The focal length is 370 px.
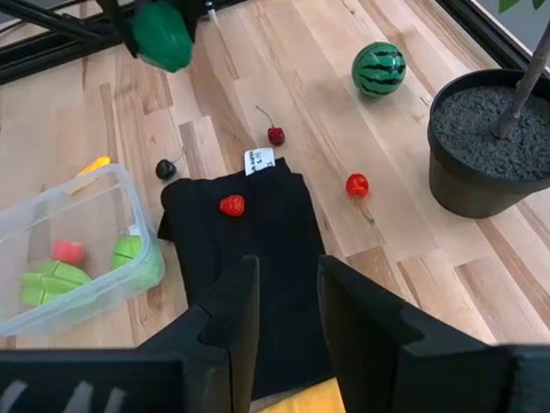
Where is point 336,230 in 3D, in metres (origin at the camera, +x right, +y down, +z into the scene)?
(0.063, 0.024, 0.392)

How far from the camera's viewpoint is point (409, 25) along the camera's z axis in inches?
20.92

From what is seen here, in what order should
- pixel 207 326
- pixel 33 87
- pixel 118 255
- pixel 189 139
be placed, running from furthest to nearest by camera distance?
pixel 33 87
pixel 189 139
pixel 118 255
pixel 207 326

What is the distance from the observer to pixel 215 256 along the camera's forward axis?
1.249 feet

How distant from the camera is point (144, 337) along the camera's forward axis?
361mm

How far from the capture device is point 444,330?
6.4 centimetres

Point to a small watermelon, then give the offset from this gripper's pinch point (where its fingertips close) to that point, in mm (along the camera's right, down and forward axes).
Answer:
[378, 69], offset (112, -175, 320)

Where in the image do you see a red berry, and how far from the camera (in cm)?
[232,205], 39.7 cm

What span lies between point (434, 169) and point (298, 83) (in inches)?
9.04

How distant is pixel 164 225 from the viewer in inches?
15.96

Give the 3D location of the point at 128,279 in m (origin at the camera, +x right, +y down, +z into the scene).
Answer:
(-0.136, 0.068, 0.339)

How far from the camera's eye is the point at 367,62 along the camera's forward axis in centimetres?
43.4

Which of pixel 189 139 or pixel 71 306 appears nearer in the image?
pixel 71 306

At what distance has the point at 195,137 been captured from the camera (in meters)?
0.481

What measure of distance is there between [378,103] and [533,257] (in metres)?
0.237

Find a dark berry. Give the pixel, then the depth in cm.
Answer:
[165,169], 44.3 cm

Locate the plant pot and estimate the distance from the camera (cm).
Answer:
(510, 137), 32.4 cm

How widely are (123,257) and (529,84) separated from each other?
1.223 feet

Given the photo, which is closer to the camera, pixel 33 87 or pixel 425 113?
pixel 425 113

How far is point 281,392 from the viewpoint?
31.9 cm

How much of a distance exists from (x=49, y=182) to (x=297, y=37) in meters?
0.404
